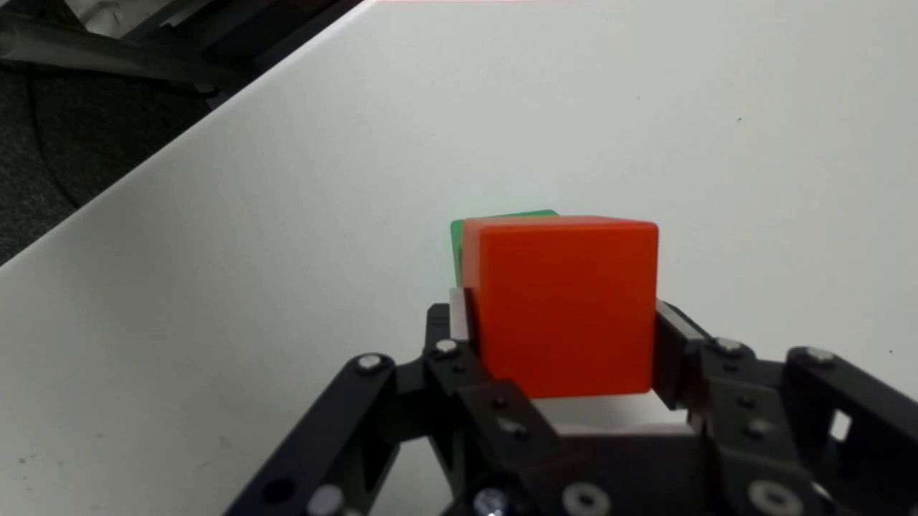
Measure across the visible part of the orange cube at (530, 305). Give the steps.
Physical span ≈ 6.1 cm
Opposite edges: (453, 302), (655, 311)
Span in the image = √((655 − 453)² + (311 − 302)²) = 202 px
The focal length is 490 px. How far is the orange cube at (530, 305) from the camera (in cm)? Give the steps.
Distance from the camera = focal length × physical span / span in the image = 490 × 6.1 / 202 = 14.8 cm
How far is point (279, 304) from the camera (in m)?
0.237
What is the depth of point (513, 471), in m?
0.076
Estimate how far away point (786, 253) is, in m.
0.243
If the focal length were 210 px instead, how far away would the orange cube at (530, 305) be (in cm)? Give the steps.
Distance from the camera = focal length × physical span / span in the image = 210 × 6.1 / 202 = 6.3 cm
